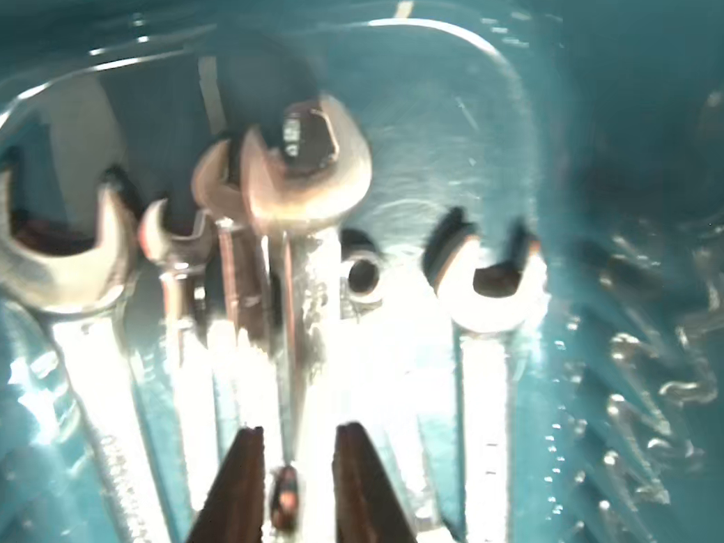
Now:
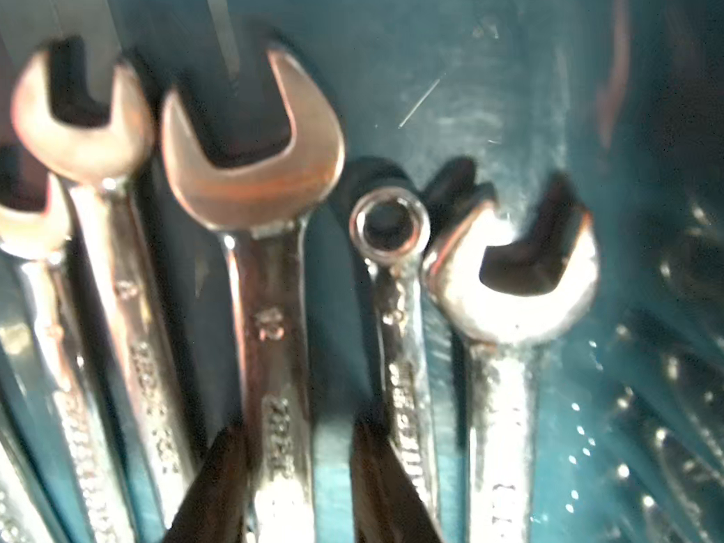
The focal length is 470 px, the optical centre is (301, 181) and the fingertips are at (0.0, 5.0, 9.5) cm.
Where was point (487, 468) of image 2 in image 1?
[478, 430]
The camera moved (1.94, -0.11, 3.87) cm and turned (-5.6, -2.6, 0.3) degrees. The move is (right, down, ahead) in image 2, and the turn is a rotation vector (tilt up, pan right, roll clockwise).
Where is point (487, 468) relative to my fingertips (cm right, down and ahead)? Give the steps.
Same point in image 1: (478, 430)
Lens distortion: small
Corrected for the turn = (478, 430) rotated by (5.6, 2.6, -0.3) degrees = (495, 377)
Parallax in y = 377 - 468 = -91 px
Pixels from centre = 377 - 181 = 196 px
Depth = (focal length * move down - pixels from centre * move ahead) / parallax = (470 * (-0.11) - 196 * 3.87) / (-91) = (-51.7 - 758.52) / (-91) = -810.22 / (-91) = 8.9 cm
Right of the camera ≈ 3.5 cm
Down from the camera ≈ 5.1 cm
From the fingertips = (right, down, depth) - fingertips = (3.5, 5.1, 8.9) - (0.0, 5.0, 9.5) = (3.5, 0.1, -0.6) cm
If I closed now, would that point be between the fingertips? maybe
